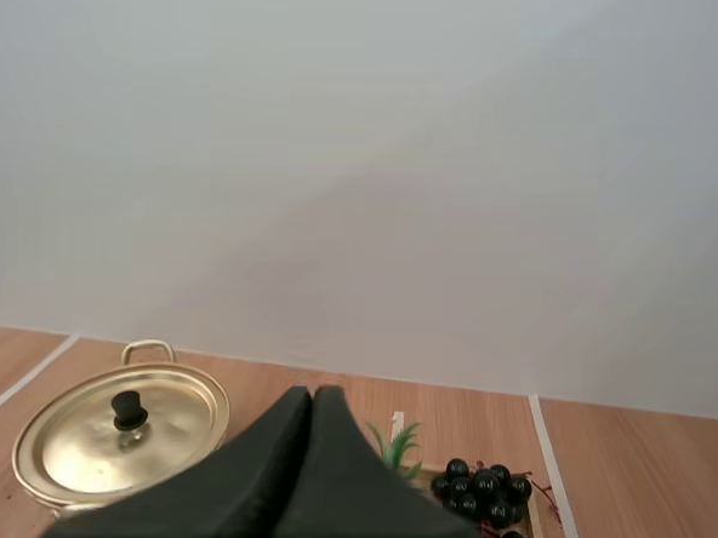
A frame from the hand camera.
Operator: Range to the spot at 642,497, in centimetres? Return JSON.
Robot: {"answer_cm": 44.7}
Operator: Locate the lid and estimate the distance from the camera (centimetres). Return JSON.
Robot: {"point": [120, 427], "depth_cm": 40.0}
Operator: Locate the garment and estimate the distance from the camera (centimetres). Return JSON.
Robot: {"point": null, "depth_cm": null}
